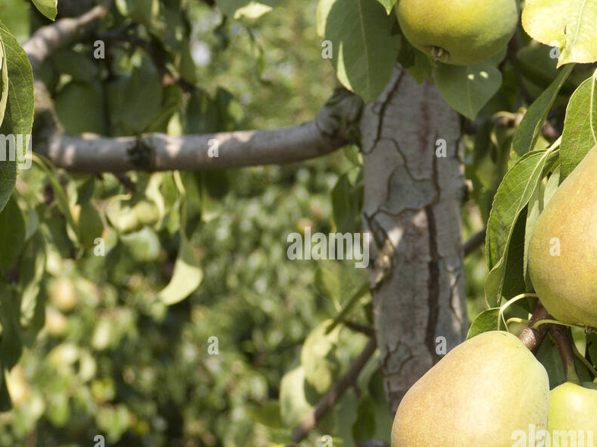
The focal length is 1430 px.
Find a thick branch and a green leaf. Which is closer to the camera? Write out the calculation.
Thick branch: pixel (210, 145), depth: about 116.2 cm
Green leaf: pixel (13, 130), depth: about 73.6 cm
Comparison: 73.6 < 116.2
Closer to the camera: green leaf
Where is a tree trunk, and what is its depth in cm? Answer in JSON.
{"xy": [413, 227], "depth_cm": 111.9}
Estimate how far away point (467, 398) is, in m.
0.654
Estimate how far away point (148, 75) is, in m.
1.435
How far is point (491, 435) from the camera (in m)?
0.646
